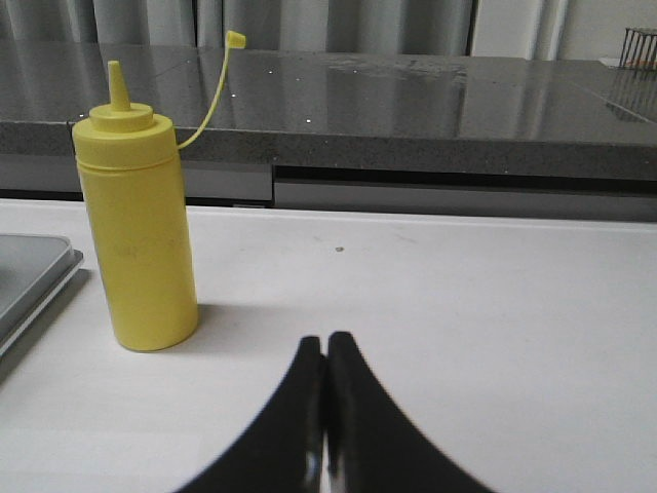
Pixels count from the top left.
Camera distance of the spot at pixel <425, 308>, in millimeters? 431 millimetres
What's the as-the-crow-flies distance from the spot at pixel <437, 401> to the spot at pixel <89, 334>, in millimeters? 264 millimetres
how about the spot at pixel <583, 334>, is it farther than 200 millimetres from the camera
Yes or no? yes
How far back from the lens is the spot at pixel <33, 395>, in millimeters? 336 millimetres
